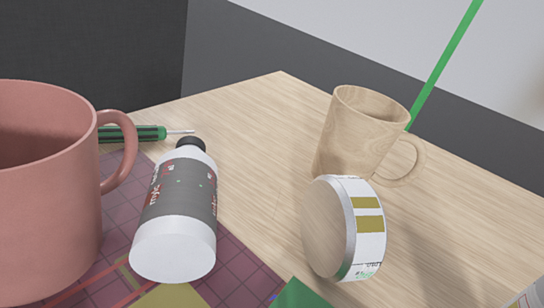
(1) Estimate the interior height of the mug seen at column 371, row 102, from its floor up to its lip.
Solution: 10.3 cm
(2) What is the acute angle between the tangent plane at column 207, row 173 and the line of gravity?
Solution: 52°
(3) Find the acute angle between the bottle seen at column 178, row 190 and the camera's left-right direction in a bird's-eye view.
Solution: 83°
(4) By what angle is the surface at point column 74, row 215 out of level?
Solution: 88°
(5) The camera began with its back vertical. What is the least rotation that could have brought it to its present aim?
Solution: 34°
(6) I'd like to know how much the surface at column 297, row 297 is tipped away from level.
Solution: 0°
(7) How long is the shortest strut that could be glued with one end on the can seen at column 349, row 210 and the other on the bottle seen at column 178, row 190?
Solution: 7.8 cm
